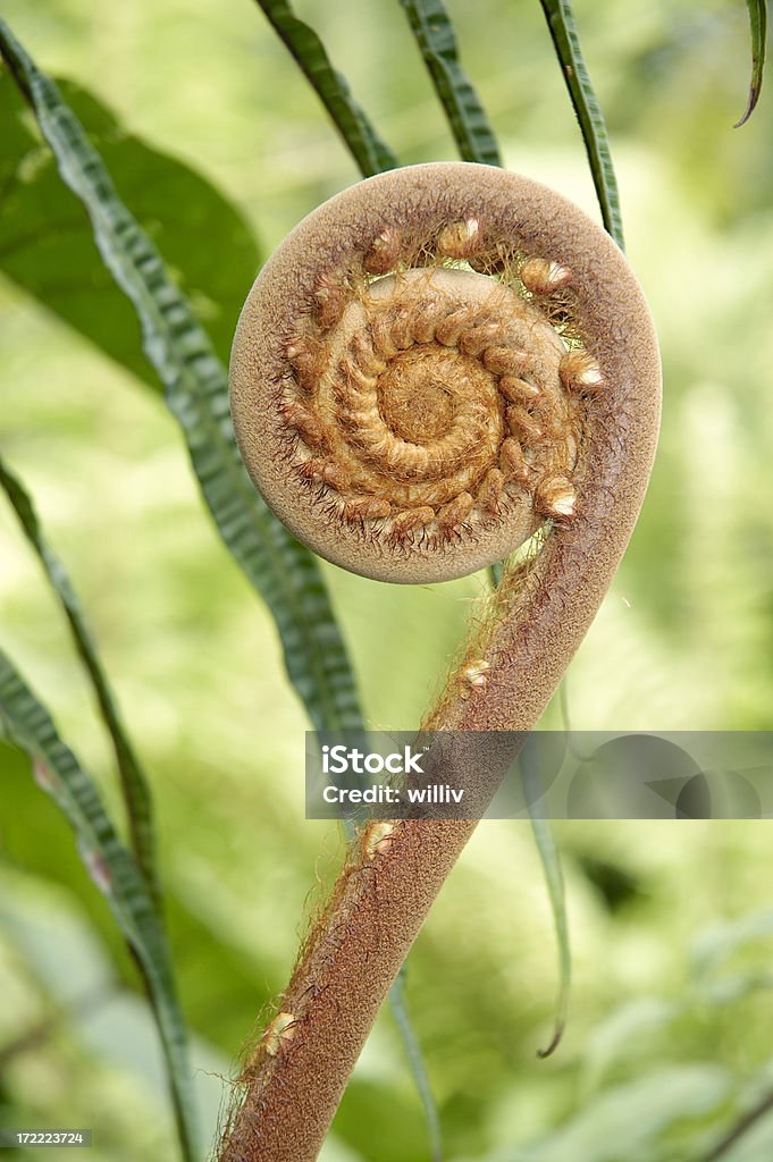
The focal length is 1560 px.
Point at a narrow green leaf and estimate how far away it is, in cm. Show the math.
Pixel: (553, 898)
Edge pixels: (528, 751), (556, 1049)
Span in pixels = √((556 - 528)² + (1049 - 751)²) = 299 px
True span ≈ 4.5 cm
Distance from the camera = focal length · true span / span in pixels = 1560 · 4.5 / 299 = 23.5 cm
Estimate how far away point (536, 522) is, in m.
0.21
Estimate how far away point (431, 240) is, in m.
0.21
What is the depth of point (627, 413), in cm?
21.0
